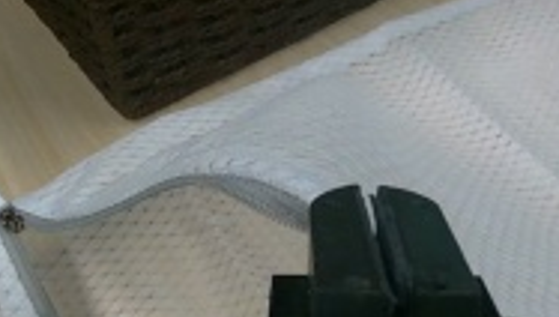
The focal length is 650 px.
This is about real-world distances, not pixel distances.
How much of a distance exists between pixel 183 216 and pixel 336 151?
0.080m

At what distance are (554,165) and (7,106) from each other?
281mm

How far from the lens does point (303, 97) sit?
0.342 m

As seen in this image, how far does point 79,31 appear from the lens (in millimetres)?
327

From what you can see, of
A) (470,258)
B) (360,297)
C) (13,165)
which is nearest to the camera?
(360,297)

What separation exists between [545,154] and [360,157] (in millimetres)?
90

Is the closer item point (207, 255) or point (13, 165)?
point (207, 255)

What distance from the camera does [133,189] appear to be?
11.36 inches

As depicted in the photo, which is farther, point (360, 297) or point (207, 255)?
point (207, 255)

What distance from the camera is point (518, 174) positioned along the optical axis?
0.300m

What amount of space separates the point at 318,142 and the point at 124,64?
0.099 m

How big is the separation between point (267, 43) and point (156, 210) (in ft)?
0.394

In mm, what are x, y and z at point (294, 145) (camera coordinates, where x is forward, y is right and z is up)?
(318, 8, 6)

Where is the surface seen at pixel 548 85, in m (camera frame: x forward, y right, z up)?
(0.341, 0.143, 0.039)

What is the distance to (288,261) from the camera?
10.82 inches

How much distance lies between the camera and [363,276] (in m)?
0.083

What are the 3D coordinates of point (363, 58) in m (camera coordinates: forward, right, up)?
(0.354, 0.046, 0.054)

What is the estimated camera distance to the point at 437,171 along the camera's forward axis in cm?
30.4

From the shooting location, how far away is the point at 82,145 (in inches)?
13.03

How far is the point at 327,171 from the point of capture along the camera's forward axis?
305mm

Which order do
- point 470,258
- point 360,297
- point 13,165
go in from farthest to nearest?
point 13,165
point 470,258
point 360,297

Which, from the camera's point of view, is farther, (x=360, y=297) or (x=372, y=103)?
(x=372, y=103)

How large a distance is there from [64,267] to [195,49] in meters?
0.125
